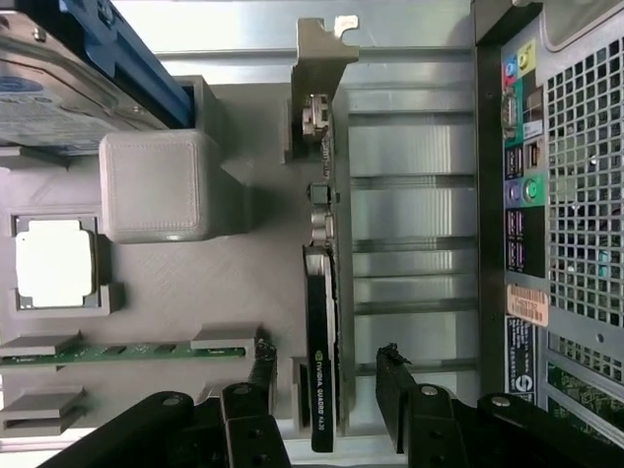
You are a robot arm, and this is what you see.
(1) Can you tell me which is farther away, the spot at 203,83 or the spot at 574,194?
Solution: The spot at 203,83.
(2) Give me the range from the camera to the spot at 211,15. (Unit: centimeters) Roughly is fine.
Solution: 24 cm.
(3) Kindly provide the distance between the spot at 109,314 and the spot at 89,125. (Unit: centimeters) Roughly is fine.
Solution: 11 cm.
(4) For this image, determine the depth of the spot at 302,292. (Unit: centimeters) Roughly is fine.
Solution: 24 cm.
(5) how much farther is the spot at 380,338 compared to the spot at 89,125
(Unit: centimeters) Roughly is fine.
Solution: 8 cm.
